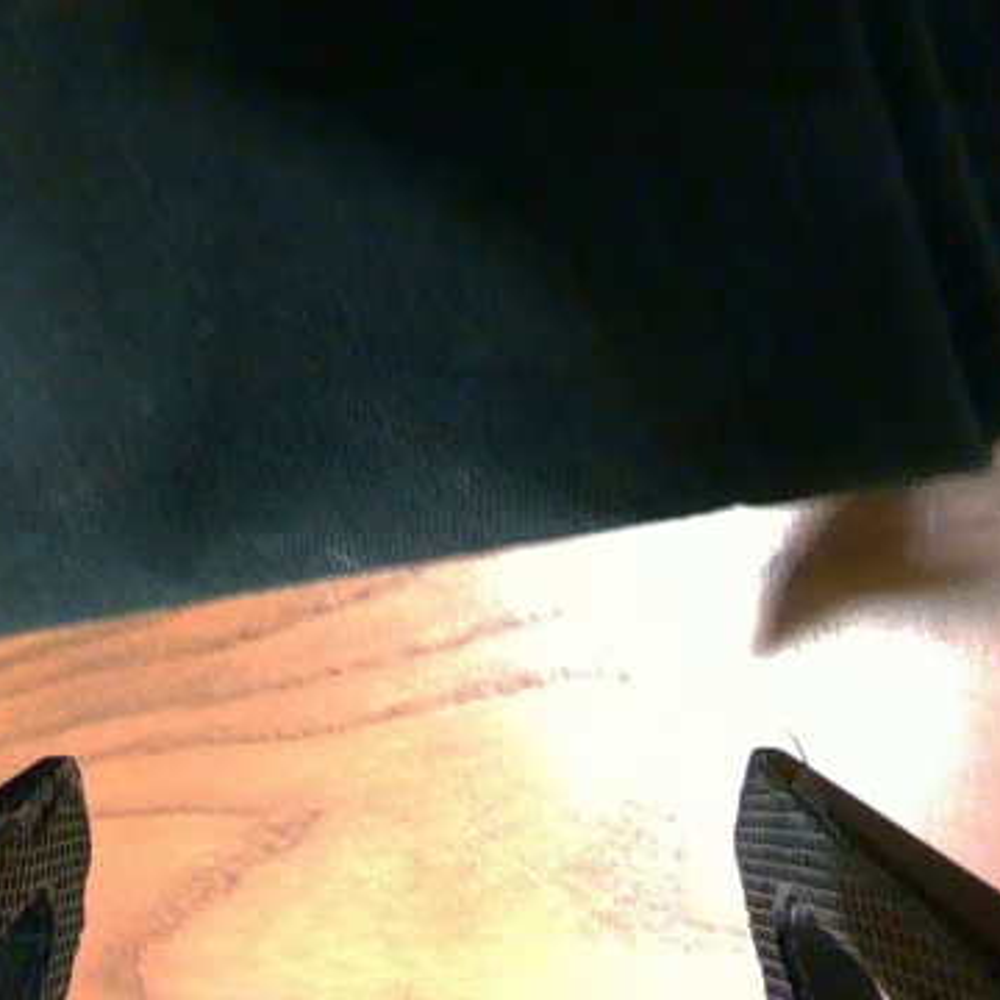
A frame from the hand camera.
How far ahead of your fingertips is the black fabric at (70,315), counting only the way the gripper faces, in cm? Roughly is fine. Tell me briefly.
4 cm in the pointing direction.
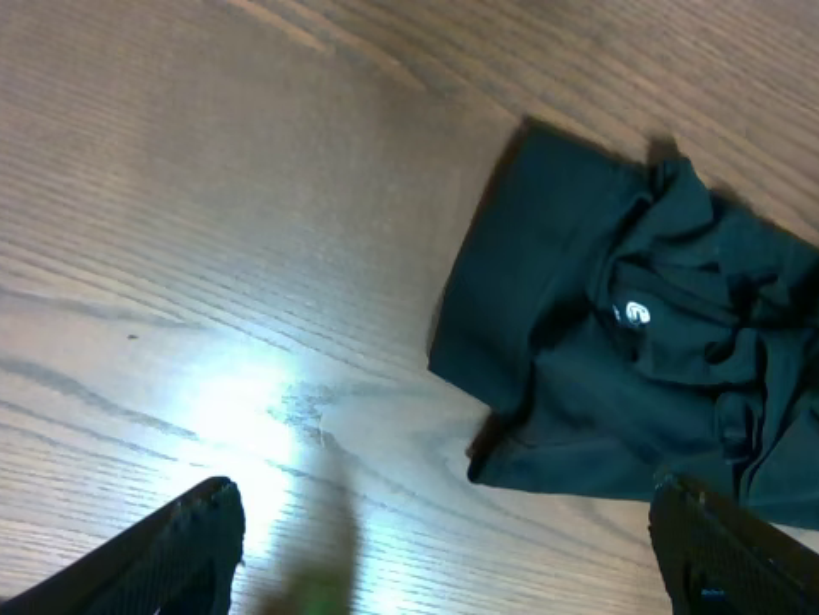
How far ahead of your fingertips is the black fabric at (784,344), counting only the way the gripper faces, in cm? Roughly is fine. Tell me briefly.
26 cm in the pointing direction.
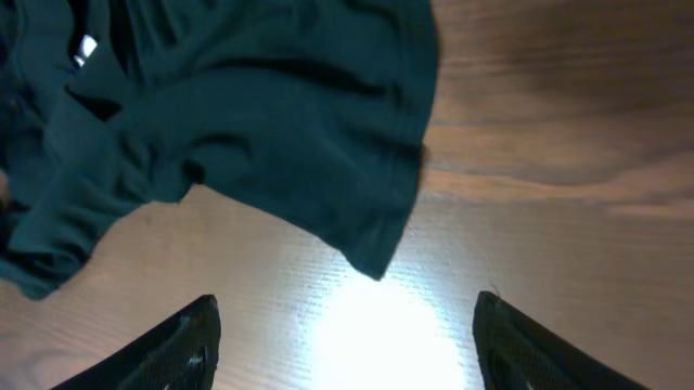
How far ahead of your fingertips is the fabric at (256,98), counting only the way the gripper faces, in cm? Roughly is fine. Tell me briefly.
17 cm in the pointing direction.
